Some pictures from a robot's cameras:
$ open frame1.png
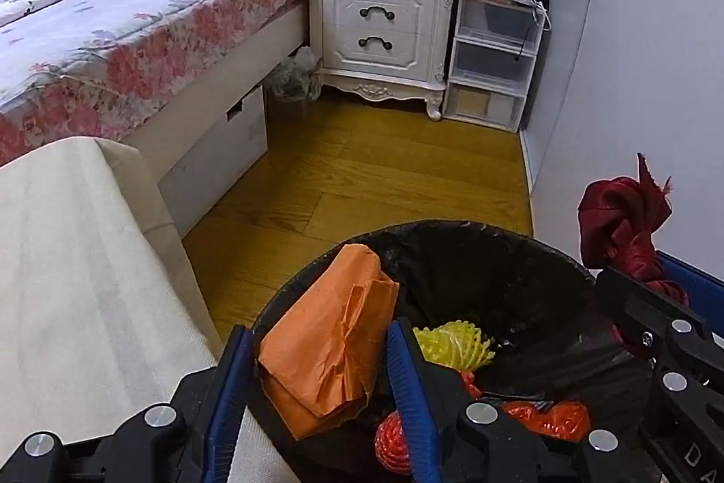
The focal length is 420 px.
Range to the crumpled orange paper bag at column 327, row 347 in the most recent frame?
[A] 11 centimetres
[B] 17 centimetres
[A] 11 centimetres
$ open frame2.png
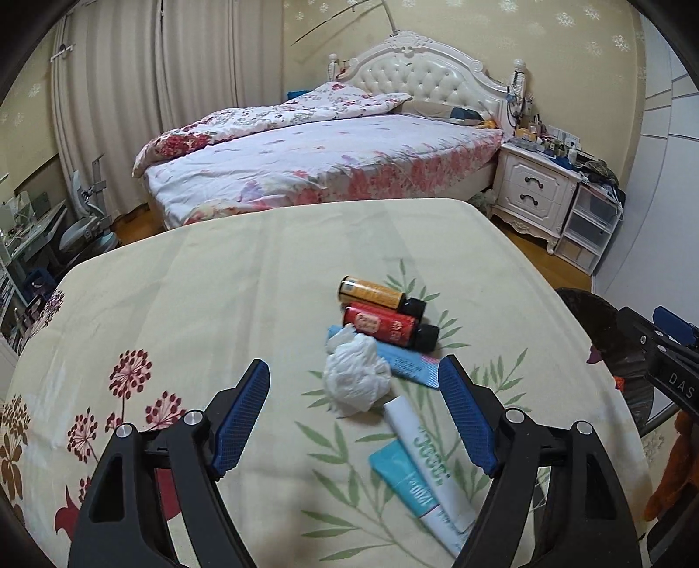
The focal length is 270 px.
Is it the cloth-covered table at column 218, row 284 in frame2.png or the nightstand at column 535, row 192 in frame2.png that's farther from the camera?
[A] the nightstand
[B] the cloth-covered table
[A] the nightstand
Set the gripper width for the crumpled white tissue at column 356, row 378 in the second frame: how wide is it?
4 centimetres
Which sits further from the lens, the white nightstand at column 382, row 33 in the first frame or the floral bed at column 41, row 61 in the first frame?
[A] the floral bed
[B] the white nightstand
[B] the white nightstand
